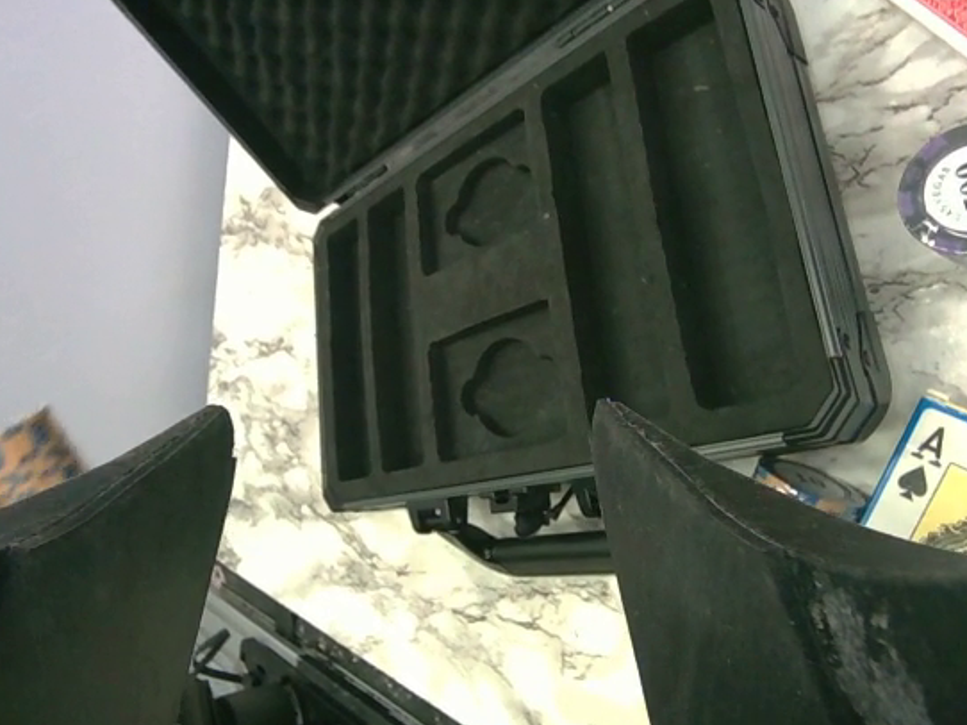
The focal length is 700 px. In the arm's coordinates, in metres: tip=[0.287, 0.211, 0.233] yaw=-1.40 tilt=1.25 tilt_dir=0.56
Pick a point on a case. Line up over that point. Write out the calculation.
Case: pixel (543, 102)
Where the gripper would land: (764, 440)
Offset right in the picture: about -0.093 m
Offset up in the picture: about 0.176 m
Picture right, in the arm's axes = (cos(yaw), sin(yaw)) = (cos(-1.40), sin(-1.40)) = (0.170, -0.985)
Picture up, in the arm's axes = (-sin(yaw), cos(yaw)) = (0.985, 0.170)
Move = offset right * picture right + offset up * picture up = -0.093 * (0.170, -0.985) + 0.176 * (0.985, 0.170) = (0.158, 0.122) m
Target = tip + move = (0.287, 0.211) + (0.158, 0.122) = (0.445, 0.333) m
Length of the move = sqrt(0.158^2 + 0.122^2) = 0.200 m
Lined up already (within 0.02 m)? 0.200 >= 0.02, so no
